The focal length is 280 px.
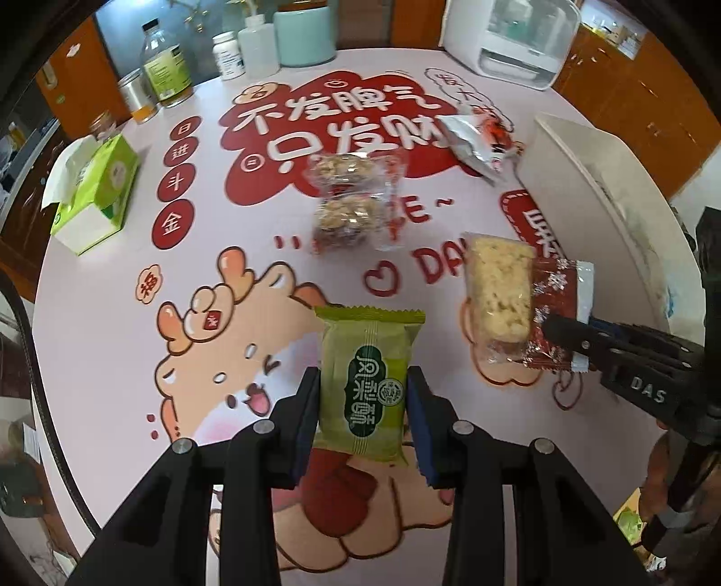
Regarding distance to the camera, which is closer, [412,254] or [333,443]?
[333,443]

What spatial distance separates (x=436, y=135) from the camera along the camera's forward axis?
0.926ft

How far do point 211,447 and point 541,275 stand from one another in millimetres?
220

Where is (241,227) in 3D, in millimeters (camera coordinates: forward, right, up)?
(226, -105, 69)

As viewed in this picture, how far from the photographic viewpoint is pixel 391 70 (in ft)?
1.16

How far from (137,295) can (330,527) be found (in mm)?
258

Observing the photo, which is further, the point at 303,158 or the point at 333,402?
the point at 303,158

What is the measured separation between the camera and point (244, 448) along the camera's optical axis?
6.7 centimetres

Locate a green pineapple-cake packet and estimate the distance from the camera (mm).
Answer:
(367, 383), 111 mm

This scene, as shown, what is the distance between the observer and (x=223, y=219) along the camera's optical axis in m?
0.23

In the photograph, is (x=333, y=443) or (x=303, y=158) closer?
(x=333, y=443)

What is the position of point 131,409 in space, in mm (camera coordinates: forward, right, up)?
(167, -196, -90)

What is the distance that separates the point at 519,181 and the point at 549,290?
6.88 inches

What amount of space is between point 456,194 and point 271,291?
0.20m

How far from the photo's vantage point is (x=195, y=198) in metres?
0.24

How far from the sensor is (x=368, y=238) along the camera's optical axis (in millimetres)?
225

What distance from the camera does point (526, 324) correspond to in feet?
0.56

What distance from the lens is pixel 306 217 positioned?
0.23 meters

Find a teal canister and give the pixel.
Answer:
(306, 35)

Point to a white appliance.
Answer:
[509, 40]

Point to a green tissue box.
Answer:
(94, 189)
